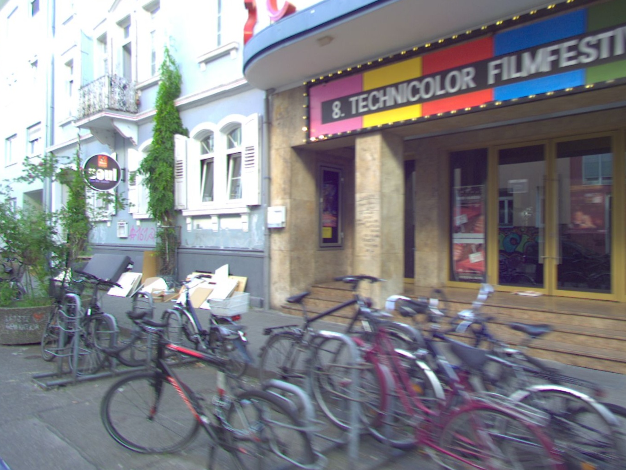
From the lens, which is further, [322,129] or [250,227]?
[250,227]

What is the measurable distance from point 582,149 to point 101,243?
51.9 feet

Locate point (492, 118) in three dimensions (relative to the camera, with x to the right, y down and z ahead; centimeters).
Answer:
(246, -156, 608)

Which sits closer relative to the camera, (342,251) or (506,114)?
(506,114)

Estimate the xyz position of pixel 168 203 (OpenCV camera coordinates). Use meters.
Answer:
(-3.34, -0.71, 10.87)

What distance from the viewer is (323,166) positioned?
9.03 m

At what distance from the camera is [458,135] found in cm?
780

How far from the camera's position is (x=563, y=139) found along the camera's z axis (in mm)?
6798

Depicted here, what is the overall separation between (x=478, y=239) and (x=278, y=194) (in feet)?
12.1

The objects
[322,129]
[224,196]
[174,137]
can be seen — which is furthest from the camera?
[174,137]

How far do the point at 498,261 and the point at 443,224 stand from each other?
1158mm

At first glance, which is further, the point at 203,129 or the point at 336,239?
the point at 203,129

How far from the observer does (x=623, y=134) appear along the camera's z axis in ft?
20.5

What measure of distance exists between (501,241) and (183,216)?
23.5 feet

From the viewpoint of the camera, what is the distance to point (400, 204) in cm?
714

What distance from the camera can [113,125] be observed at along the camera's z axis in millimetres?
12354

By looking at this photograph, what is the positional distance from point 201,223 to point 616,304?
8131mm

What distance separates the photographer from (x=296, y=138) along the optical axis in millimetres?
8125

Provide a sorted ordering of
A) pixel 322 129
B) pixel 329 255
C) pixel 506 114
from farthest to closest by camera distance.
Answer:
1. pixel 329 255
2. pixel 322 129
3. pixel 506 114

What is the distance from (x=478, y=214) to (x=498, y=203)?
42 cm

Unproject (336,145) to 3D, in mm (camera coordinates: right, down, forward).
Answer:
(439, -1564, 8190)

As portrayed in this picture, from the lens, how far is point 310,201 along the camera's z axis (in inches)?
339

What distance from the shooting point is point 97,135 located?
44.3 feet
